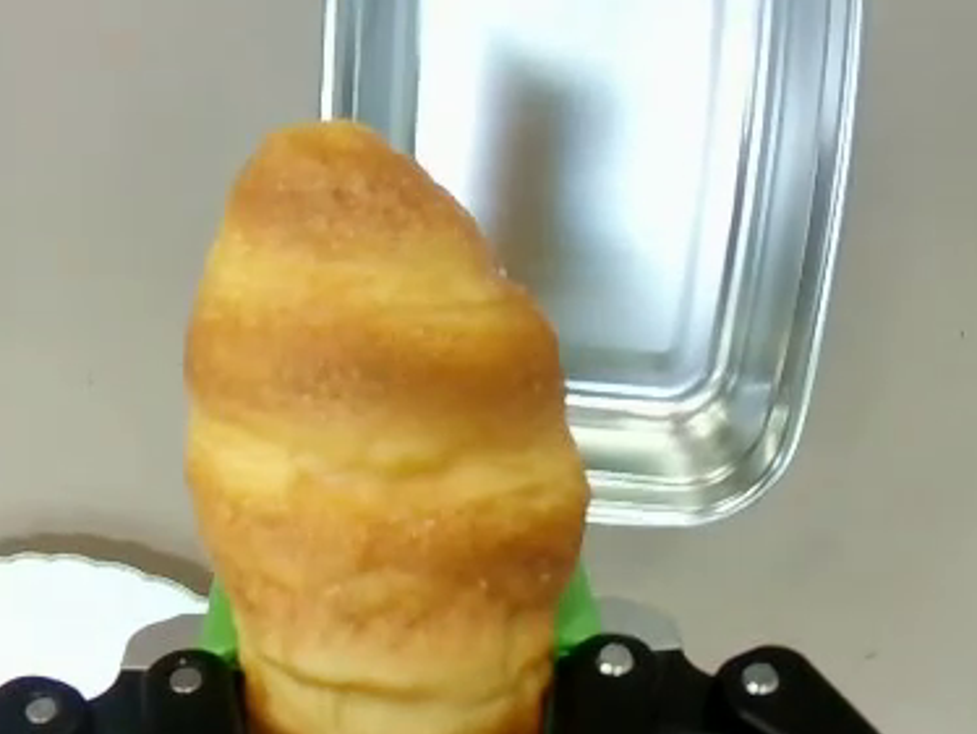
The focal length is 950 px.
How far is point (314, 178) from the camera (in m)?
0.114
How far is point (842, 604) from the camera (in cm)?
28.9
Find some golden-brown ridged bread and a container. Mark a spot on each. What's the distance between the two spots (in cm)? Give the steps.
Golden-brown ridged bread: at (387, 481), depth ≈ 10.6 cm
Container: at (596, 19), depth ≈ 25.5 cm
Offset across the image ≈ 12.0 cm
Depth offset = 25.5 - 10.6 = 14.9 cm
Straight-line distance = √(offset across the image² + depth offset²) = √(12.0² + 14.9²) = 19.1 cm
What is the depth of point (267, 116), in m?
0.279
